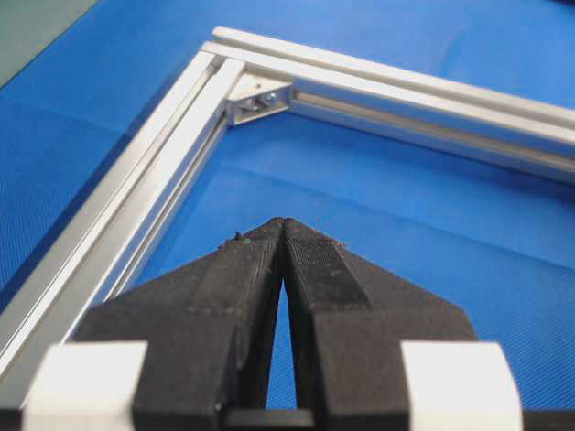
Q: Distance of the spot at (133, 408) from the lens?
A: 6 centimetres
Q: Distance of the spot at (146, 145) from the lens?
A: 30 centimetres
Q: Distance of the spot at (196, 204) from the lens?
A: 31 centimetres
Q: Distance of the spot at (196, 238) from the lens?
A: 29 centimetres
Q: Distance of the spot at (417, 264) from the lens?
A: 29 centimetres
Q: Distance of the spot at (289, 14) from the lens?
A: 44 centimetres
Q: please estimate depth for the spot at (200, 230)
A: 29 centimetres
